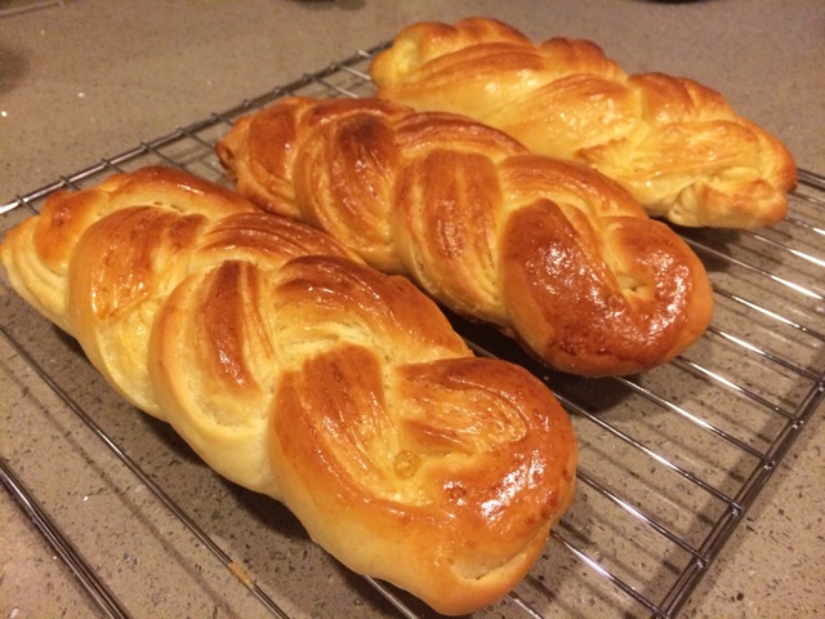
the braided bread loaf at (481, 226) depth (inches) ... 15.3
